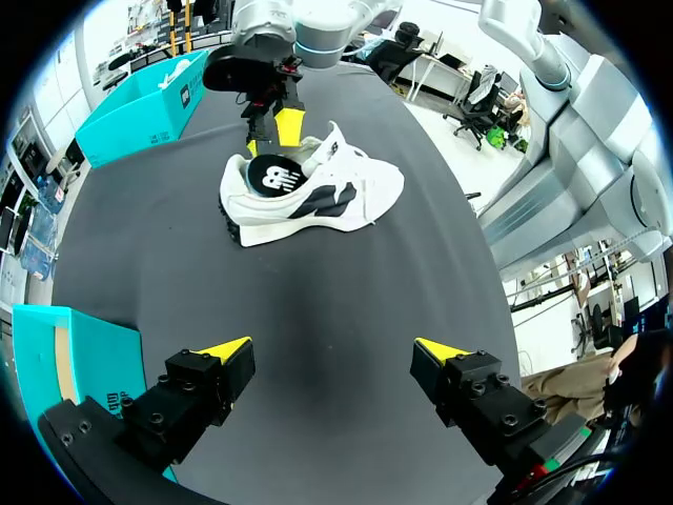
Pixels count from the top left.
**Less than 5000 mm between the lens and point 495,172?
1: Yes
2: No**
1

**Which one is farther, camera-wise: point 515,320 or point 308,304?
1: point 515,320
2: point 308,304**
1

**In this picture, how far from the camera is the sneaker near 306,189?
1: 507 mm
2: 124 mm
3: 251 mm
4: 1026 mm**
3

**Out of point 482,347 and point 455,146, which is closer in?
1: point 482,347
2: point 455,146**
1

